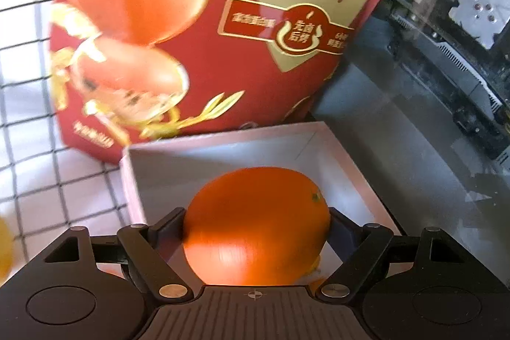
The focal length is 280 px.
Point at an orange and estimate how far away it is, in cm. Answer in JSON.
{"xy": [256, 226], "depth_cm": 10.9}
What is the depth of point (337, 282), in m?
0.064
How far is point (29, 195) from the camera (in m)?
0.179
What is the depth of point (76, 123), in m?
0.196
